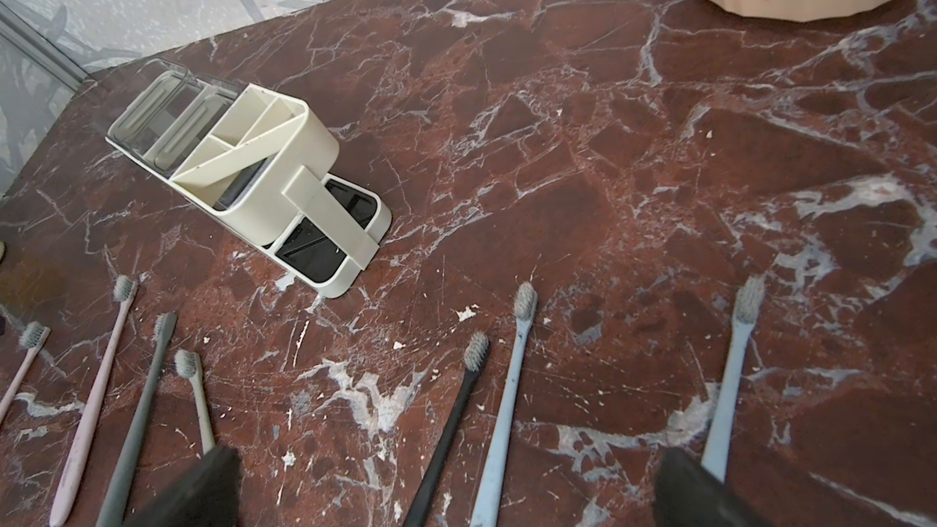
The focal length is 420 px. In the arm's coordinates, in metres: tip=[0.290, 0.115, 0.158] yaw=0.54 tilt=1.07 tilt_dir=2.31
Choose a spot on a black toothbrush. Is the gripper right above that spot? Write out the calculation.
Black toothbrush: pixel (440, 448)
Where the gripper would land: (543, 494)
Error right in the picture: about -0.054 m
Error up in the picture: about 0.021 m
Picture right, in the arm's axes = (cos(yaw), sin(yaw)) = (cos(0.54), sin(0.54)) = (0.858, 0.514)
Picture up, in the arm's axes = (-sin(yaw), cos(yaw)) = (-0.514, 0.858)
Move = error right * picture right + error up * picture up = -0.054 * (0.858, 0.514) + 0.021 * (-0.514, 0.858) = (-0.057, -0.010) m
Target = tip + move = (0.290, 0.115) + (-0.057, -0.010) = (0.233, 0.105) m
Length of the move = sqrt((-0.057)^2 + (-0.010)^2) = 0.058 m
Lined up (within 0.02 m)? 0.058 >= 0.02, so no
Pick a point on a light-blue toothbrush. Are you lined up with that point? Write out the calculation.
Light-blue toothbrush: pixel (494, 448)
Where the gripper would land: (543, 494)
Error right in the picture: about -0.022 m
Error up in the picture: about 0.019 m
Picture right, in the arm's axes = (cos(yaw), sin(yaw)) = (cos(0.54), sin(0.54)) = (0.858, 0.514)
Picture up, in the arm's axes = (-sin(yaw), cos(yaw)) = (-0.514, 0.858)
Move = error right * picture right + error up * picture up = -0.022 * (0.858, 0.514) + 0.019 * (-0.514, 0.858) = (-0.029, 0.005) m
Target = tip + move = (0.290, 0.115) + (-0.029, 0.005) = (0.261, 0.120) m
Length of the move = sqrt((-0.029)^2 + 0.005^2) = 0.029 m
Lined up (within 0.02 m)? 0.029 >= 0.02, so no
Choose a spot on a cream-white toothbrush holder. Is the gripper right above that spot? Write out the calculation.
Cream-white toothbrush holder: pixel (273, 153)
Where the gripper would land: (543, 494)
Error right in the picture: about -0.125 m
Error up in the picture: about 0.160 m
Picture right, in the arm's axes = (cos(yaw), sin(yaw)) = (cos(0.54), sin(0.54)) = (0.858, 0.514)
Picture up, in the arm's axes = (-sin(yaw), cos(yaw)) = (-0.514, 0.858)
Move = error right * picture right + error up * picture up = -0.125 * (0.858, 0.514) + 0.160 * (-0.514, 0.858) = (-0.189, 0.073) m
Target = tip + move = (0.290, 0.115) + (-0.189, 0.073) = (0.101, 0.188) m
Length of the move = sqrt((-0.189)^2 + 0.073^2) = 0.203 m
Lined up (within 0.02 m)? 0.203 >= 0.02, so no
